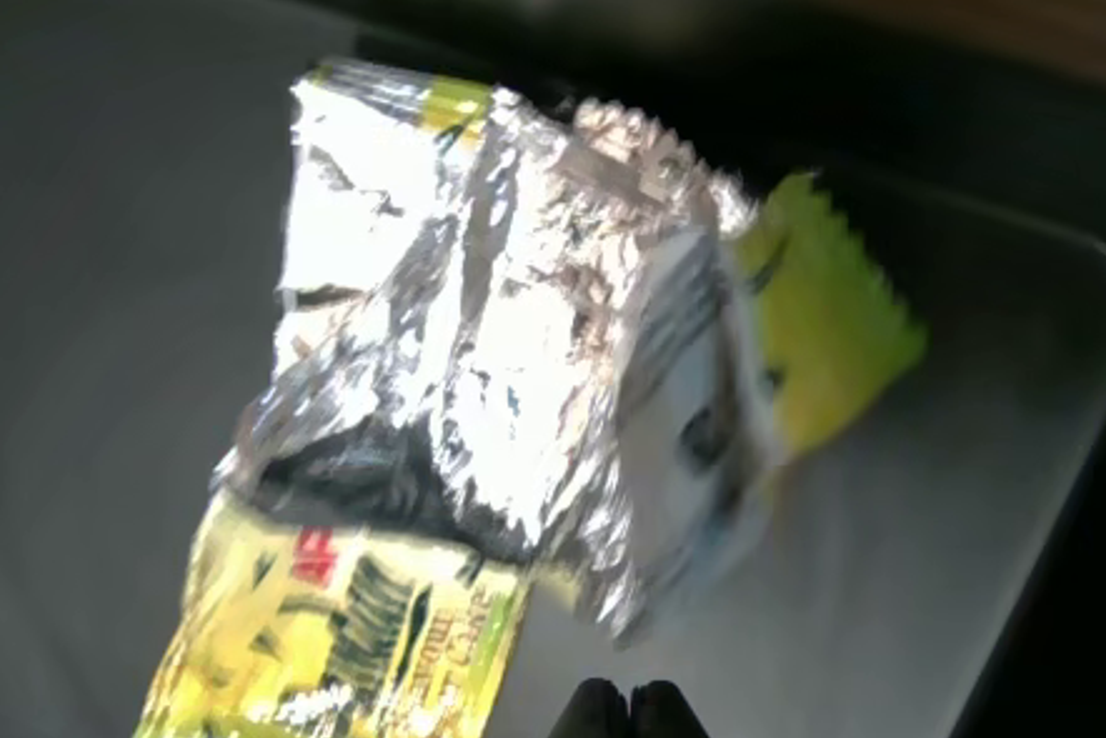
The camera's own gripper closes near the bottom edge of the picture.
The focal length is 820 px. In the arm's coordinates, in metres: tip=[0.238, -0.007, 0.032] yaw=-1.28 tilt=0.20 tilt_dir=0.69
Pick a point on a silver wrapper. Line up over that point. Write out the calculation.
Silver wrapper: at (476, 236)
Where the gripper would land: (633, 574)
Gap right in the image ~ -0.019 m
Gap up in the image ~ 0.055 m
Image right, in the arm's axes = (cos(yaw), sin(yaw)) = (cos(-1.28), sin(-1.28)) = (0.287, -0.958)
Image up, in the arm's axes = (-sin(yaw), cos(yaw)) = (0.958, 0.287)
Move = gap right * image right + gap up * image up = -0.019 * (0.287, -0.958) + 0.055 * (0.958, 0.287) = (0.047, 0.034) m
Goal = tip + move = (0.238, -0.007) + (0.047, 0.034) = (0.285, 0.027) m
Length of the move = sqrt(0.047**2 + 0.034**2) = 0.058 m
Lined up before the move (within 0.02 m)? 0.058 >= 0.02, so no
